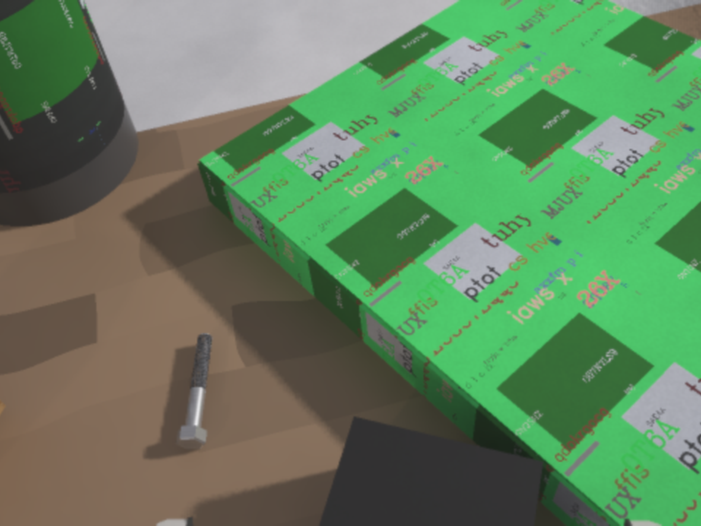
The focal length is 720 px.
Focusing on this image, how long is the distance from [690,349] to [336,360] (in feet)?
0.271

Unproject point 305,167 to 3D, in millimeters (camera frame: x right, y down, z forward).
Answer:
(-13, -27, 207)

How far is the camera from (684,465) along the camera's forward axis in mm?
145

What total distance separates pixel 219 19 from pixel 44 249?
0.124 meters

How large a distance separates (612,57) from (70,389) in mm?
186

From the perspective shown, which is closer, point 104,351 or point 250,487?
point 250,487

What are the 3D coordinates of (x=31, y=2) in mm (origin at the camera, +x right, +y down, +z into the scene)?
(-80, -66, 181)

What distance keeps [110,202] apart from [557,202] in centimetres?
13.6

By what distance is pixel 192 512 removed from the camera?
16.4cm

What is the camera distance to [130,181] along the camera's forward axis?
0.234 metres

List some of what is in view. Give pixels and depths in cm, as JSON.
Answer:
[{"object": "book", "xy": [564, 249], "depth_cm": 18.1}, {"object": "bolt", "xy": [196, 398], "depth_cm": 17.7}]

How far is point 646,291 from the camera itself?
0.563 ft

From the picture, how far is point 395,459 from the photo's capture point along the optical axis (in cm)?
14.3

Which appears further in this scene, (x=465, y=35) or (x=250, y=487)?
(x=465, y=35)

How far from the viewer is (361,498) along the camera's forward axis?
0.139 metres

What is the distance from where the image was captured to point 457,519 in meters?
0.135

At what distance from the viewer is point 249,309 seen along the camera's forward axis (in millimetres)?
198
